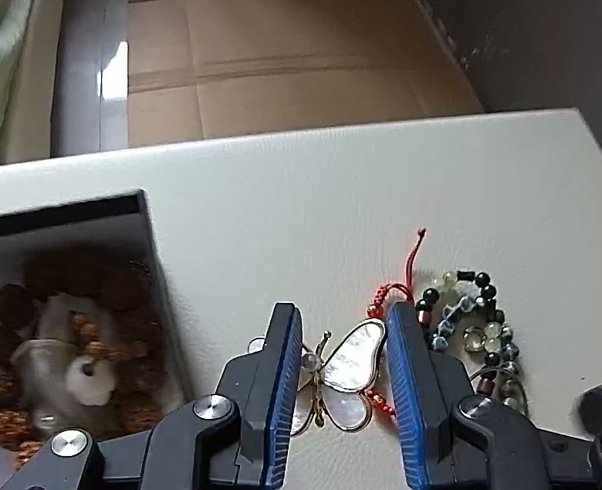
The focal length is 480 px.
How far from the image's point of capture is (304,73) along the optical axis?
86.3 cm

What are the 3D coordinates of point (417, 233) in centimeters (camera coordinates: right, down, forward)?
(5.8, -0.5, 23.2)

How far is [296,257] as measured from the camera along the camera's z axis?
8.97 inches

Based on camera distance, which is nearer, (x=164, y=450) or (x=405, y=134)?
(x=164, y=450)

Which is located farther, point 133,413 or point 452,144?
point 452,144

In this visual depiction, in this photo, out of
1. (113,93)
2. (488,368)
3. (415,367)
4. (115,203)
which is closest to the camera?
(415,367)

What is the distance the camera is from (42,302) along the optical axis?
0.555ft

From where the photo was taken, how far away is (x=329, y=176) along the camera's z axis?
24.9 cm

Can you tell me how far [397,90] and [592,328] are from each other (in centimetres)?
73.9

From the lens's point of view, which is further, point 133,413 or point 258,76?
point 258,76

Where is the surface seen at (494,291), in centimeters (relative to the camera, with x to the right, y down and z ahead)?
(9.5, 2.5, 22.1)

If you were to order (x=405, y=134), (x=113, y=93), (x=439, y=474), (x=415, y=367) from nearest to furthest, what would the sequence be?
(x=439, y=474)
(x=415, y=367)
(x=405, y=134)
(x=113, y=93)

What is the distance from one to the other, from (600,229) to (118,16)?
0.954m

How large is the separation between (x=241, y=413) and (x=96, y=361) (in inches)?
4.01

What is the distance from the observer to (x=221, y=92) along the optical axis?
817 millimetres

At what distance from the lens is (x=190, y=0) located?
0.909m

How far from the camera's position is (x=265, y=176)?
243 mm

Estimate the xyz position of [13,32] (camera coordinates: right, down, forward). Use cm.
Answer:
(-32.8, -22.4, 42.1)

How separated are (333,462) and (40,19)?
25.47 inches

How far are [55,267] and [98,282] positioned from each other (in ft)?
0.064

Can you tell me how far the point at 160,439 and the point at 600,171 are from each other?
1.057 feet

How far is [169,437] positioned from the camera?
0.073m

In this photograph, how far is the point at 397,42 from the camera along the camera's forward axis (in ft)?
3.106
